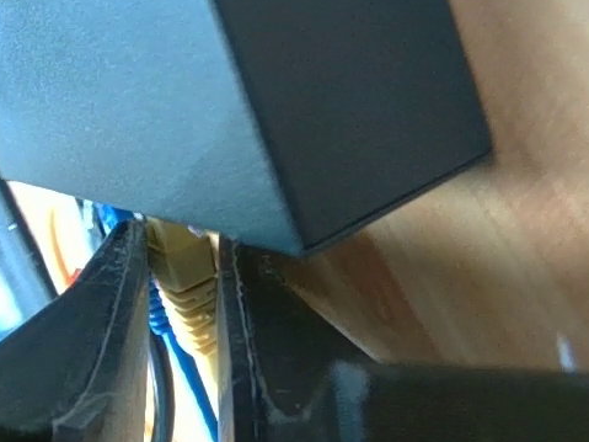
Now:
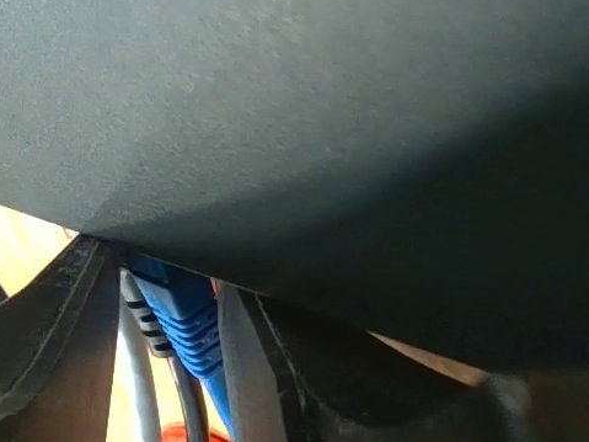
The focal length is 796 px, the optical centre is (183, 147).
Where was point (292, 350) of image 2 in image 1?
on the gripper
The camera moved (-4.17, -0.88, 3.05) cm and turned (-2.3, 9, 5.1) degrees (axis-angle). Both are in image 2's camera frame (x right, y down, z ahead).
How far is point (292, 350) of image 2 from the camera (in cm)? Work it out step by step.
Same point in image 1: it moves with the camera, so can't triangulate
Depth by eye ~ 8.5 cm
